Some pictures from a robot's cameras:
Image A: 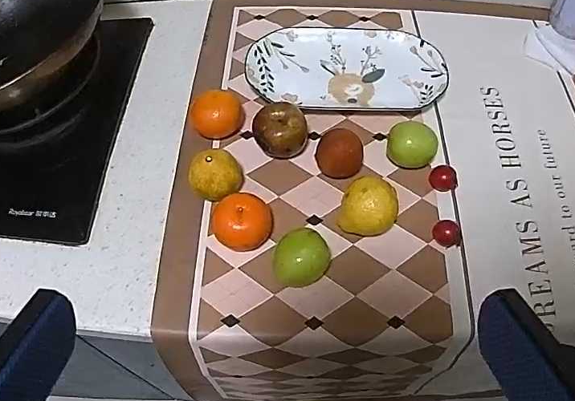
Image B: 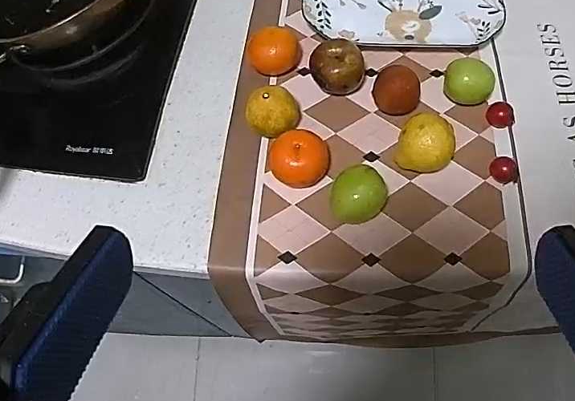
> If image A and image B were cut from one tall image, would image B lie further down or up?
down
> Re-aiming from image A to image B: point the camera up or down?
down
